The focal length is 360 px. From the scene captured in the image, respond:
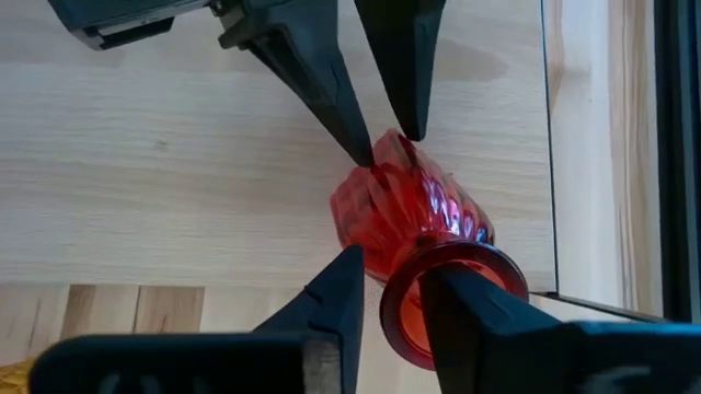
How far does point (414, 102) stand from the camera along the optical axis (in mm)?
167

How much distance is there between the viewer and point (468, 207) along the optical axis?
125 mm

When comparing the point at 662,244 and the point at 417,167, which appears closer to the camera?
the point at 417,167

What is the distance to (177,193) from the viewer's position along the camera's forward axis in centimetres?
20.6

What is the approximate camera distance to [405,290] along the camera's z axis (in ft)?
0.304

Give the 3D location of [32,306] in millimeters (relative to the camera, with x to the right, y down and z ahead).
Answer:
(-216, 72, 235)

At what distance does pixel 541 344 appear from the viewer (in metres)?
0.045

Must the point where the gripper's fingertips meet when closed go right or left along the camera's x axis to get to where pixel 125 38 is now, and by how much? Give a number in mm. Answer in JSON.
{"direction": "left", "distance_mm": 79}

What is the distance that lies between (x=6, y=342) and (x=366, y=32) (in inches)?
11.67

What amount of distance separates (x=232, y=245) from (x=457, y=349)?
159 millimetres

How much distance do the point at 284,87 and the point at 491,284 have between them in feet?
0.594

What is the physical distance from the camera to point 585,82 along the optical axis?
0.278 metres

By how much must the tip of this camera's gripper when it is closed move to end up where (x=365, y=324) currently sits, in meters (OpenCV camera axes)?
(-0.005, 0.068, 0.134)

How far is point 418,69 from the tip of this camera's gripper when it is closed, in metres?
0.091

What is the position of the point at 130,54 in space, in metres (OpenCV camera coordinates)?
(-0.139, -0.088, 0.217)

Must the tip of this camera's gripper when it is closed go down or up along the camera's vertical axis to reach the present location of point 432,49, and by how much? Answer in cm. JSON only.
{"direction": "up", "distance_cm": 8.3}

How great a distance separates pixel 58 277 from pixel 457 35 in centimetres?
27.6

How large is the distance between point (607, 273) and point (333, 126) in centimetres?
23.4

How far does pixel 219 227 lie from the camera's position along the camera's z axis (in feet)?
0.671

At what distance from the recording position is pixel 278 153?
212 mm

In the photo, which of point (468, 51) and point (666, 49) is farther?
point (666, 49)

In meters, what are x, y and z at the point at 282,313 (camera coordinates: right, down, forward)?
(-0.014, 0.021, 0.065)

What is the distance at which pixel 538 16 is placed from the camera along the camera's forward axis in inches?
9.21

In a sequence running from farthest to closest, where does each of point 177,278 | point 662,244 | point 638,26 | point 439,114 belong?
point 638,26 → point 662,244 → point 439,114 → point 177,278

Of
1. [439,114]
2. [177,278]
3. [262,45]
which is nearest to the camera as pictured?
[262,45]

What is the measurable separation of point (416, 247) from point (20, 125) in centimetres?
24.4
